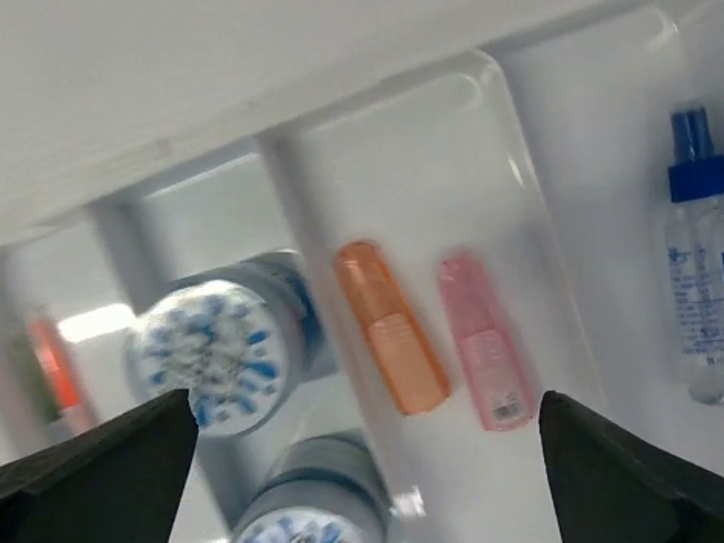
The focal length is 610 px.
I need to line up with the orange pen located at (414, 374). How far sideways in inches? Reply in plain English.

Best guess: 0.7 inches to the right.

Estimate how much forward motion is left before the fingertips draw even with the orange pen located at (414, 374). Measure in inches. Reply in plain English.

Roughly 3.3 inches ahead of the tips.

